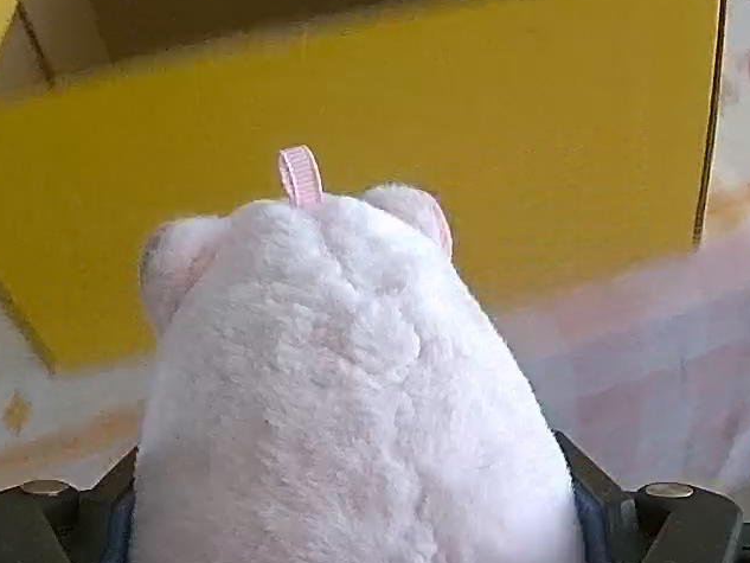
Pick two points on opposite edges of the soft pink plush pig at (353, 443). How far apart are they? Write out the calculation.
Actual size: about 5.2 cm
Edge pixels: (139, 442), (558, 445)
Size in the image = sqrt((558 - 139)^2 + (445 - 442)^2) = 419 px
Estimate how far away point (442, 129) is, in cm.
25.0
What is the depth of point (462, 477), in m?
0.097
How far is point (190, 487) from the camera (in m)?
0.096
